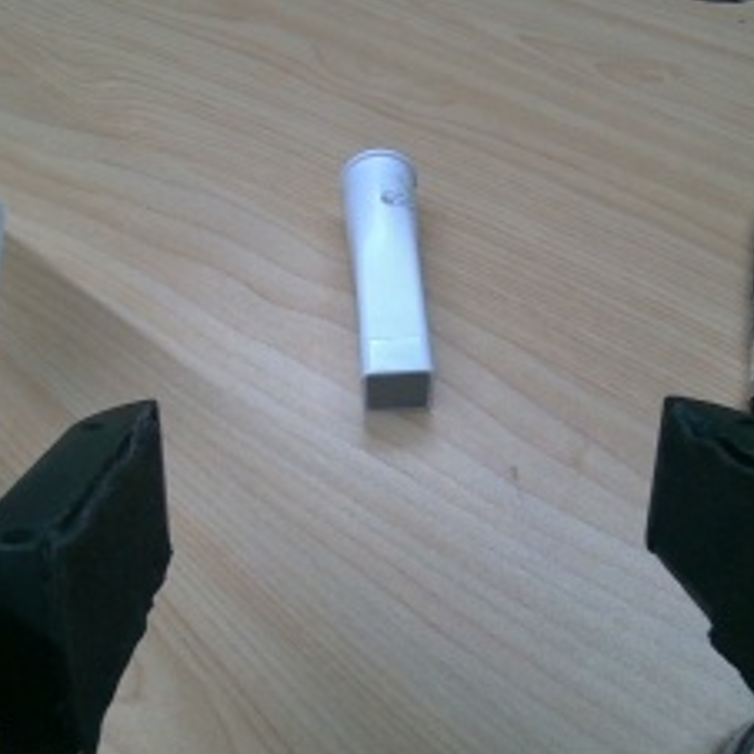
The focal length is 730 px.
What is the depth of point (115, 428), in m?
0.090
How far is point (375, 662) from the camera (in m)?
0.166
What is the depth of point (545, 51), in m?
0.312
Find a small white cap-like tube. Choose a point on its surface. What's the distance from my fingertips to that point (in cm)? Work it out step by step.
Where the fingertips would meet: at (402, 445), depth ≈ 11.2 cm
Small white cap-like tube: at (378, 175), depth ≈ 23.0 cm
Forward = object depth - fingertip depth = 23.0 - 11.2 = 11.8 cm
Right of the fingertips ≈ 0.2 cm
Down from the fingertips ≈ -7.7 cm
Straight-line distance = sqrt(forward^2 + right^2 + down^2) = sqrt(11.8^2 + 0.2^2 + (-7.7)^2) = 14.1 cm
